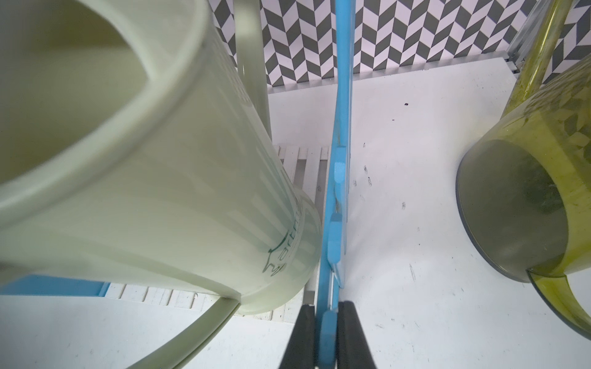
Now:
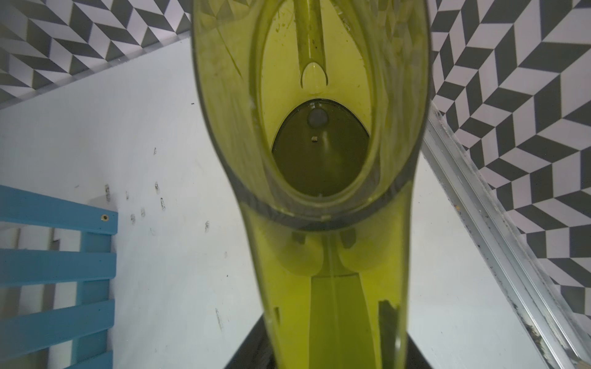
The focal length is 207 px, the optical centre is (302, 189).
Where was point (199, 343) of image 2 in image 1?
[396, 283]
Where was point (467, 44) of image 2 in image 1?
out of view
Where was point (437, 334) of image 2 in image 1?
out of view
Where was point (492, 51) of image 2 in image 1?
out of view
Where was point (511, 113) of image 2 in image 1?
out of view
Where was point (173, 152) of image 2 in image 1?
[377, 149]
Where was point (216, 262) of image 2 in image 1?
[410, 233]
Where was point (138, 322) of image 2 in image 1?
[349, 252]
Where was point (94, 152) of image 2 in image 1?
[319, 133]
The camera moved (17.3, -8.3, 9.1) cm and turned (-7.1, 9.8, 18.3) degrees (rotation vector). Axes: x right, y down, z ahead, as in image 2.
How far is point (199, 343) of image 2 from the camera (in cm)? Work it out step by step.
Match in image 1: (396, 283)
Lens distortion: small, but non-square pixels can throw off triangulation
Depth ≈ 17.2 cm
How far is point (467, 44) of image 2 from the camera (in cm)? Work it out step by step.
Match in image 1: out of view, so can't triangulate
Depth ≈ 20.8 cm
